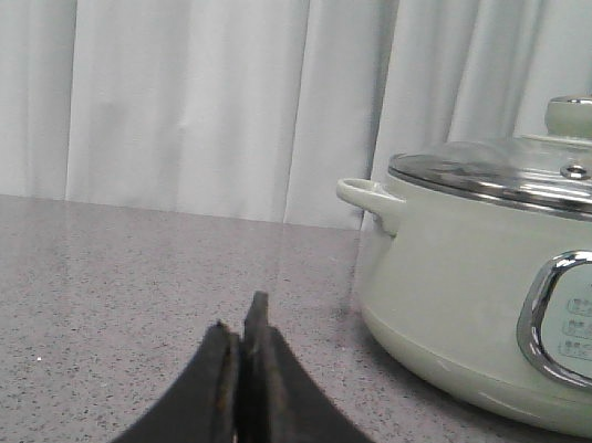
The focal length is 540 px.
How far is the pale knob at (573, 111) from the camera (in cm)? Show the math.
Physical span ≈ 2.6 cm
Edges: (572, 138), (575, 96)
Span in the image = √((575 - 572)² + (138 - 96)²) = 42 px
Depth = focal length · physical span / span in the image = 540 · 2.6 / 42 = 33.4 cm
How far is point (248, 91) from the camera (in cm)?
74.3
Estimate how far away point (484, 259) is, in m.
0.300
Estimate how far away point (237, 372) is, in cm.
11.4
